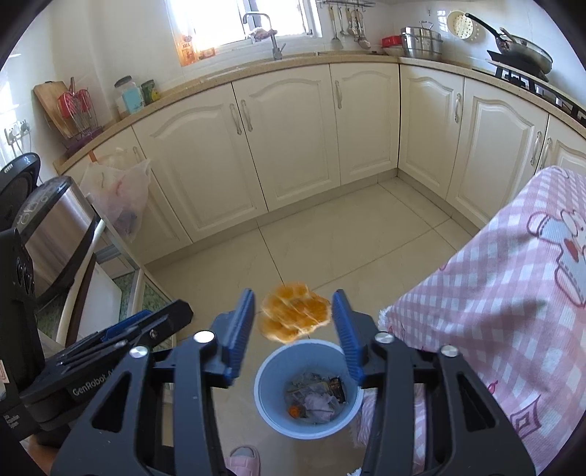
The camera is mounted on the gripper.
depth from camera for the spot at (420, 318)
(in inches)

Around 9.6 in.

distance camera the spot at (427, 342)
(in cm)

That's 21.5 cm.

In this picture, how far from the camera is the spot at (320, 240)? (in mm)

I'd say 1072 mm.

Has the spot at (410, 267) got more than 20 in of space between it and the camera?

Yes

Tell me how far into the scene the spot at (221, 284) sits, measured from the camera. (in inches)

38.8 in, roughly.

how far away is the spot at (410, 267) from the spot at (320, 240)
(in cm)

About 43.8 cm apart.

